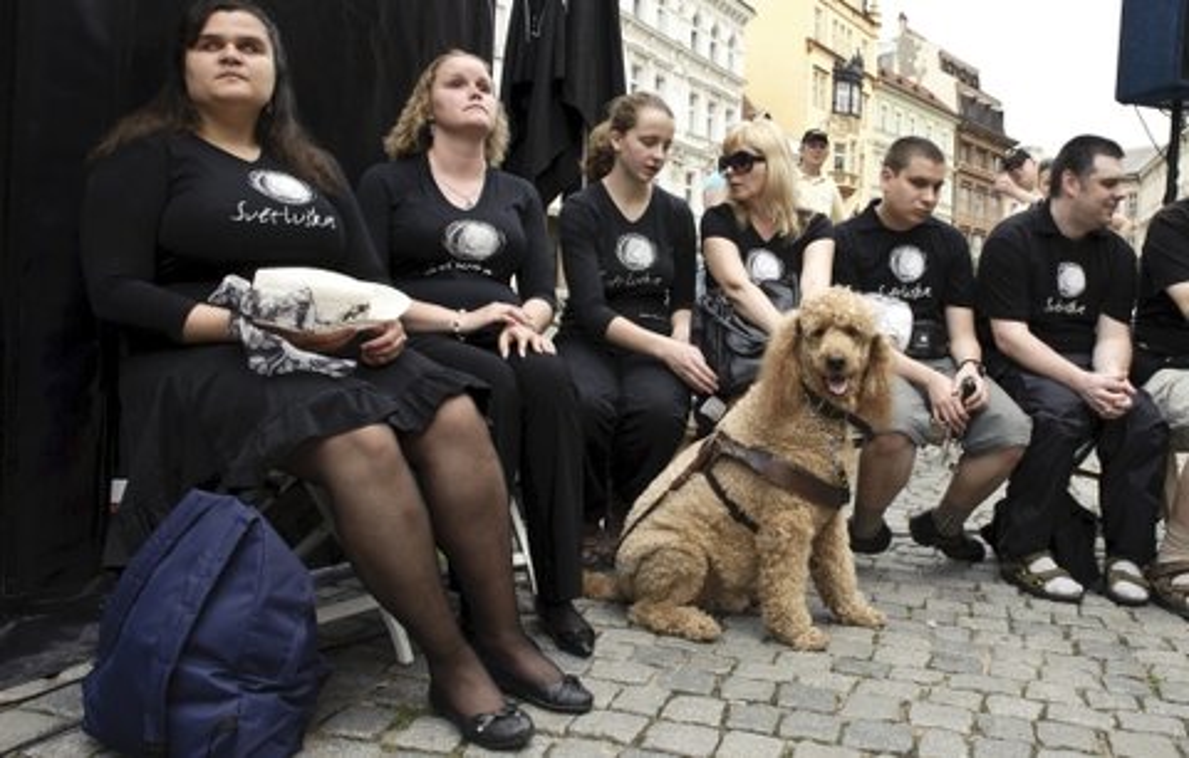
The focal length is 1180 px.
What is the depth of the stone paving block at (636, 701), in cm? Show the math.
Opposite edges: (609, 707), (671, 691)
True span ≈ 18.0 cm
Apparent span = √((671 − 609)² + (707 − 691)²) = 64 px
Depth = focal length × true span ÷ apparent span = 1180 × 18.0 ÷ 64 = 331.9 cm
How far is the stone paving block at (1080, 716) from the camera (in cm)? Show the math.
Opposite edges: (1046, 713), (1115, 724)
True span ≈ 20.1 cm
Apparent span = √((1115 − 1046)² + (724 − 713)²) = 70 px
Depth = focal length × true span ÷ apparent span = 1180 × 20.1 ÷ 70 = 338.8 cm
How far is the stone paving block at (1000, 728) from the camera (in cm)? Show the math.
Opposite edges: (975, 725), (1032, 730)
True span ≈ 15.9 cm
Apparent span = √((1032 − 975)² + (730 − 725)²) = 57 px
Depth = focal length × true span ÷ apparent span = 1180 × 15.9 ÷ 57 = 329.2 cm
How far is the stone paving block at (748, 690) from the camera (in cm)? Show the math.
Opposite edges: (721, 688), (775, 690)
True span ≈ 16.0 cm
Apparent span = √((775 − 721)² + (690 − 688)²) = 54 px
Depth = focal length × true span ÷ apparent span = 1180 × 16.0 ÷ 54 = 349.6 cm
